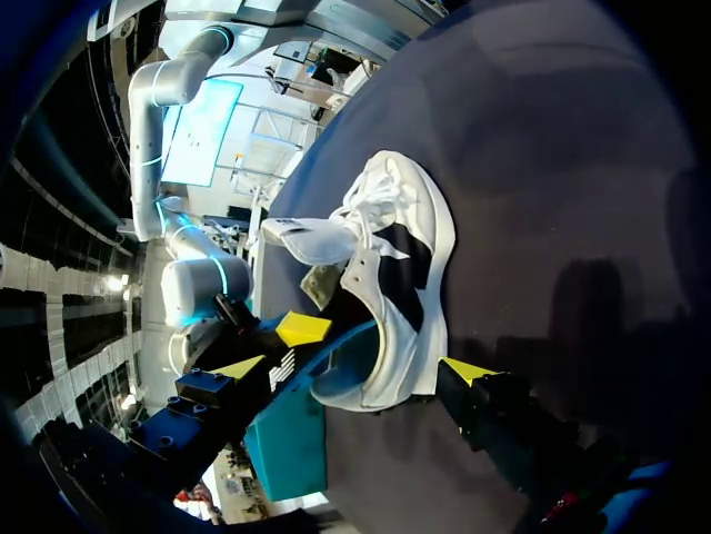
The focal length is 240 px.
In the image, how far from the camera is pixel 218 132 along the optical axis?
152.8 cm

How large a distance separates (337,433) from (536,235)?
0.431 metres

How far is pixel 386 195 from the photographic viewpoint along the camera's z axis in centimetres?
21.3

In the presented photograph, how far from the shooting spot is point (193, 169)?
151.6cm

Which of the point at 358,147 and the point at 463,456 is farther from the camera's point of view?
the point at 358,147

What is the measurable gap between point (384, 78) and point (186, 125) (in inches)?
80.29

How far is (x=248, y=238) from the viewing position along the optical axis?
4010 mm

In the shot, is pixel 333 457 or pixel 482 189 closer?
pixel 482 189

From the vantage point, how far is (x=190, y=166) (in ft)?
4.900

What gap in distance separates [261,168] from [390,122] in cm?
435.4

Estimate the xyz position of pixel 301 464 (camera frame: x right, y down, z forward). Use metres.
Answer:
(-0.107, 0.397, 0.358)

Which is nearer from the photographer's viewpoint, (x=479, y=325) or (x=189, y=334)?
(x=479, y=325)

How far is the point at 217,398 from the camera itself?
6.1 centimetres

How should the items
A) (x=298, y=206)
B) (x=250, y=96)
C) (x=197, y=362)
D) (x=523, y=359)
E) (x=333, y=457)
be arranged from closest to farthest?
(x=523, y=359), (x=197, y=362), (x=333, y=457), (x=298, y=206), (x=250, y=96)

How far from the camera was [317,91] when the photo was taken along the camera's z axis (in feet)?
7.384

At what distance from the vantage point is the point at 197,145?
1.469 meters

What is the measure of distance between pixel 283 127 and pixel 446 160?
355.2cm

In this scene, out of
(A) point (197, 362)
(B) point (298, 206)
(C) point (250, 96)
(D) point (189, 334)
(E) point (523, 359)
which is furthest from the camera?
(C) point (250, 96)

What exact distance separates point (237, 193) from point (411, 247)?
4540mm

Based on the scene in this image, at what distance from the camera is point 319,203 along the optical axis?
1.729 ft

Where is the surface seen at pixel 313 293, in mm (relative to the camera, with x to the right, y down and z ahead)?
(-38, 20, 222)

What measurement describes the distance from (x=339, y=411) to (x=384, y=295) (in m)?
0.293

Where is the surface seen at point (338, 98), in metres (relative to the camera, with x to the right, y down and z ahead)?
(-0.162, -1.850, 1.998)
